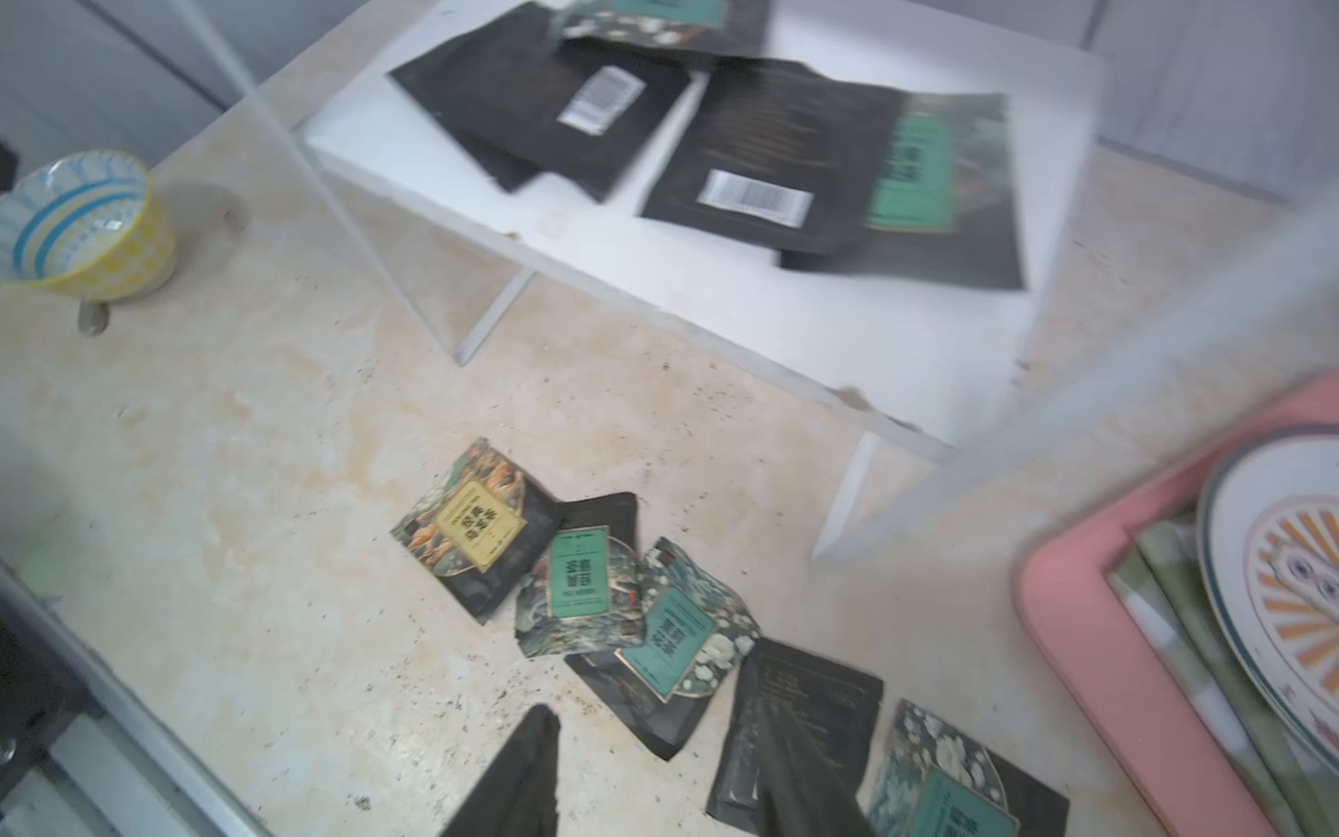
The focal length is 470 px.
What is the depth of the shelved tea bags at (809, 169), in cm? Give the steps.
Real size ~ 7.6 cm
Opposite edges: (683, 135), (878, 189)
Size in the image = sqrt((878 - 683)**2 + (189 - 135)**2) = 202 px
Depth = focal length * real size / size in the image = 470 * 7.6 / 202 = 17.7 cm
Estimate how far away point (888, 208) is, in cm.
16.2
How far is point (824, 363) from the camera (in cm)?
14.7
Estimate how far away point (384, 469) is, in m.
0.317
